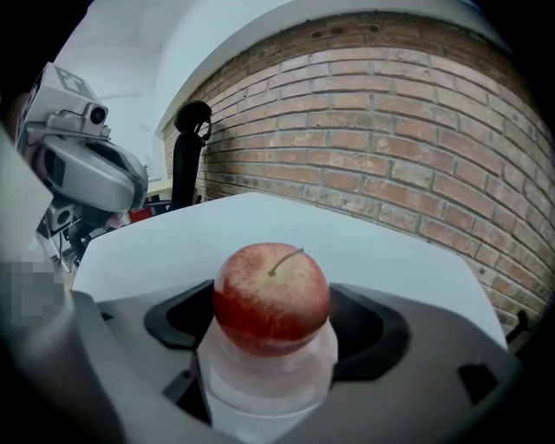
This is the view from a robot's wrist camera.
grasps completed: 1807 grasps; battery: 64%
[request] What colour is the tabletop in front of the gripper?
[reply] The tabletop is white.
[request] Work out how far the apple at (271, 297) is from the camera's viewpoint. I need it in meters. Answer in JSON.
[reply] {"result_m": 0.061}
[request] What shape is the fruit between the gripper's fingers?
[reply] The fruit is round, with a thin stem on top.
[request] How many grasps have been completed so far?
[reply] So far, 1807 grasps have been completed.
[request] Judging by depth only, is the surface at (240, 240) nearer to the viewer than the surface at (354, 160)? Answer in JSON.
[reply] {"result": true}
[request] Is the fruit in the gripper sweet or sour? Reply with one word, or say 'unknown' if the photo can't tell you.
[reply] Unknown
